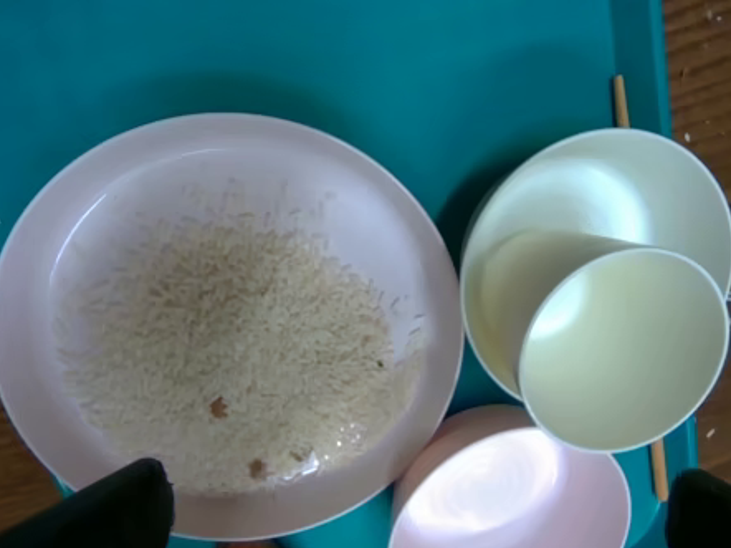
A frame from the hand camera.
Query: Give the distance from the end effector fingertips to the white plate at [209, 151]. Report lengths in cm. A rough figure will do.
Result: 17 cm
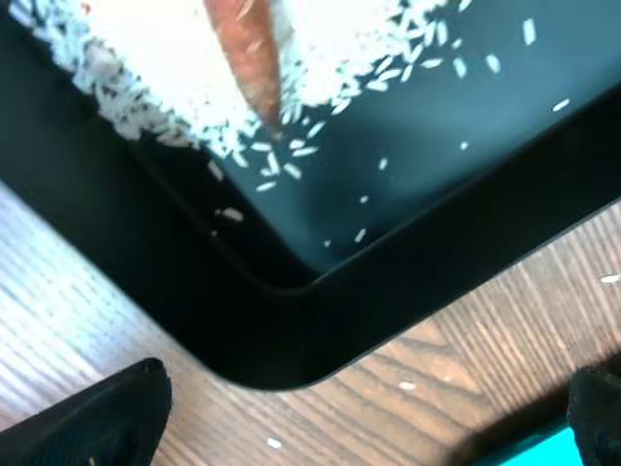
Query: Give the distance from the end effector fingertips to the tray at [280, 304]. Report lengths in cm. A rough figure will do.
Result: 6 cm
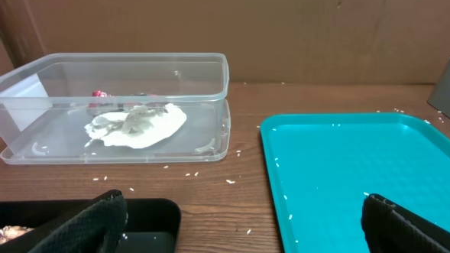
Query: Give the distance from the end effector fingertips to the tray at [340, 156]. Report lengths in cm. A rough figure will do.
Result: 32 cm
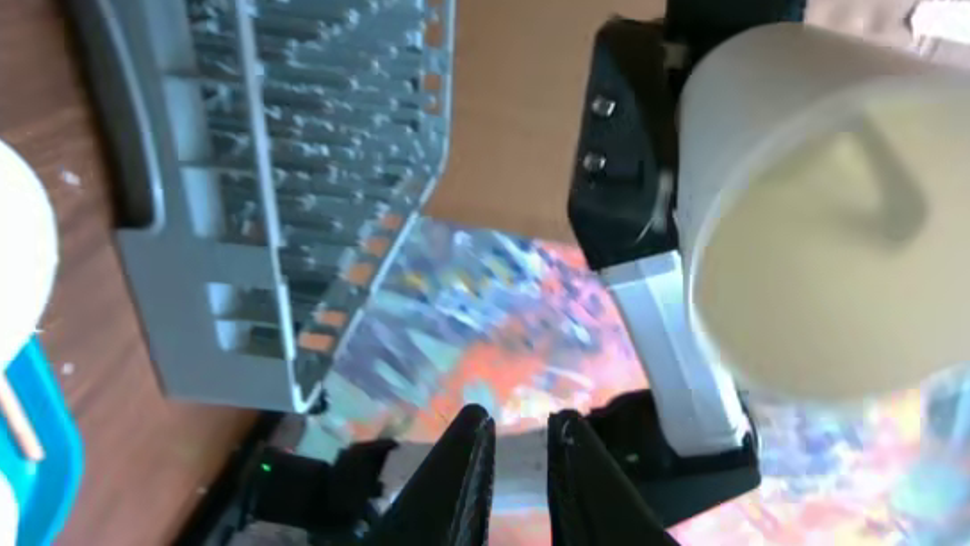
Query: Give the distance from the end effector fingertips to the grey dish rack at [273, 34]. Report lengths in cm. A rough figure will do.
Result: 38 cm
